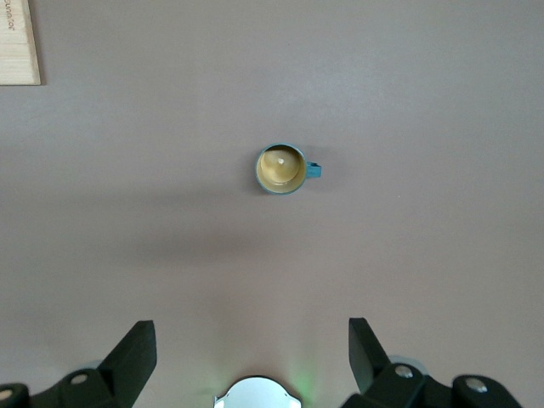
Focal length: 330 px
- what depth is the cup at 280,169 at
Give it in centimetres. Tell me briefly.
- Maybe 58.7 centimetres.
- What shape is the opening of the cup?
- Round
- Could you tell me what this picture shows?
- A small cup sits on a plain surface, with part of a pale wooden piece in the top left corner and dark gripper parts along the bottom edge.
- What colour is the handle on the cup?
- Blue
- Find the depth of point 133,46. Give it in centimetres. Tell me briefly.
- 56.7 centimetres from the camera.
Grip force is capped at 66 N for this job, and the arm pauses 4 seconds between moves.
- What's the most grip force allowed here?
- 66 N
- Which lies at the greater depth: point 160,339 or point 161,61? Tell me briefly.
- Point 160,339 sits farther back.
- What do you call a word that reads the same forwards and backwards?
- It's called a palindrome.
